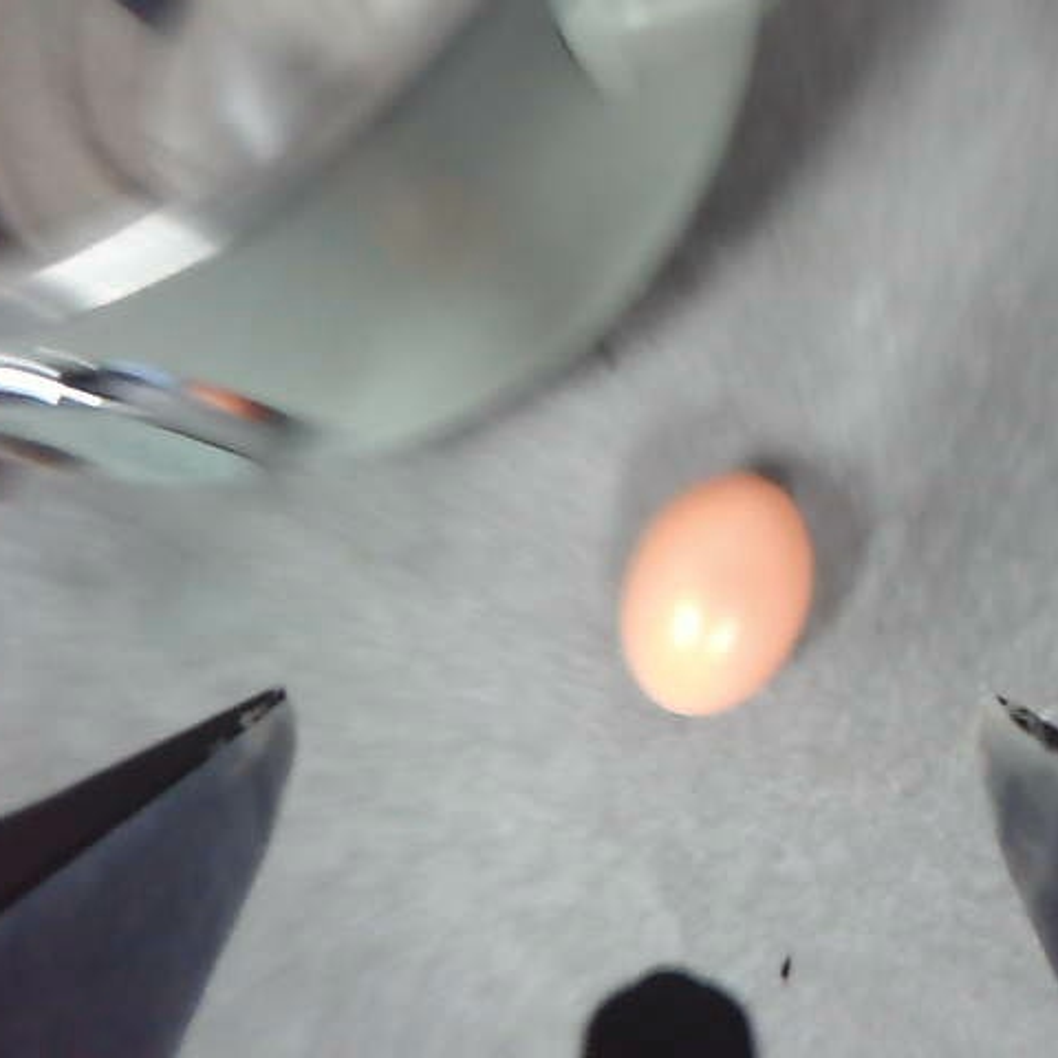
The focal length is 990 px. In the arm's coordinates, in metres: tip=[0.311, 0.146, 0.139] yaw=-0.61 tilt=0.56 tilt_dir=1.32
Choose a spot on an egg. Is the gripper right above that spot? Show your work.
Egg: pixel (717, 591)
Where the gripper would land: (746, 701)
Error right in the picture ~ -0.006 m
Error up in the picture ~ 0.025 m
Picture right, in the arm's axes = (cos(yaw), sin(yaw)) = (cos(-0.61), sin(-0.61)) = (0.820, -0.573)
Picture up, in the arm's axes = (-sin(yaw), cos(yaw)) = (0.573, 0.820)
Move = error right * picture right + error up * picture up = -0.006 * (0.820, -0.573) + 0.025 * (0.573, 0.820) = (0.009, 0.024) m
Target = tip + move = (0.311, 0.146) + (0.009, 0.024) = (0.320, 0.170) m
Distance to move = sqrt(0.009**2 + 0.024**2) = 0.026 m
Lined up (within 0.02 m)? 0.026 >= 0.02, so no
